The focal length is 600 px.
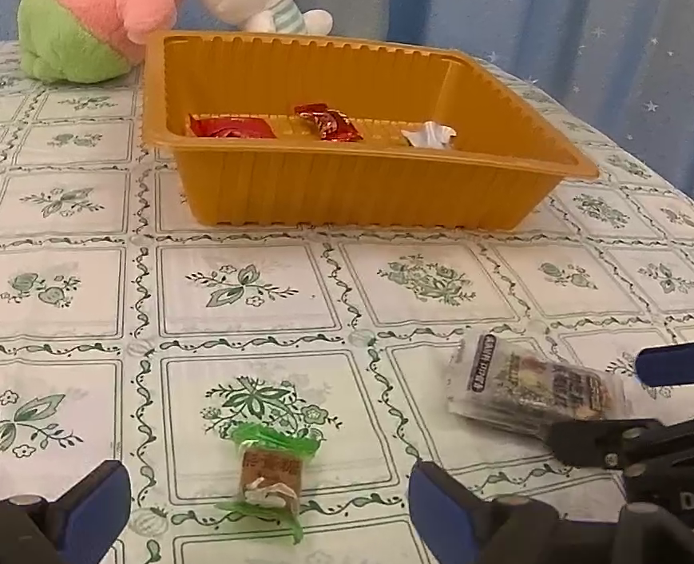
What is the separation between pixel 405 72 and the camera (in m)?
0.48

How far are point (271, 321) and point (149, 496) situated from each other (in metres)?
0.11

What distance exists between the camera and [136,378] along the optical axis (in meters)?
0.23

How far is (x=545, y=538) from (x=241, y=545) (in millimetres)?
128

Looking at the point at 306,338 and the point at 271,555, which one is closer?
the point at 271,555

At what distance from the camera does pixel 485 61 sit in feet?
2.75

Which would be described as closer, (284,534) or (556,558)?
(556,558)

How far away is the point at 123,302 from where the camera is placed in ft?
0.88

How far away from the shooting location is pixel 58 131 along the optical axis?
0.40 meters

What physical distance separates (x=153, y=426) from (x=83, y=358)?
0.05 metres

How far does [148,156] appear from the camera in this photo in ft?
1.28

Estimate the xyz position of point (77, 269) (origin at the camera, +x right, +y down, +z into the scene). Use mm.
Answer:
(-136, -8, 282)

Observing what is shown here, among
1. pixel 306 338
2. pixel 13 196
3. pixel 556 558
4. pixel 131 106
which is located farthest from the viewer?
pixel 131 106

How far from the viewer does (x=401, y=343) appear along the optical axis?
0.916ft

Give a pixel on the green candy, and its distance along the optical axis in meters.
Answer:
(270, 477), 0.190 meters

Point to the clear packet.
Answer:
(532, 391)

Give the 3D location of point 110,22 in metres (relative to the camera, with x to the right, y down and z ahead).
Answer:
(-0.194, -0.226, 0.447)

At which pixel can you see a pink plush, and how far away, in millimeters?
(105,1), 439 millimeters

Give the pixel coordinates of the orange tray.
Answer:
(352,193)

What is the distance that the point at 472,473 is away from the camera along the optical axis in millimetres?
223

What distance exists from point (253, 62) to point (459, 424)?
32.9 centimetres
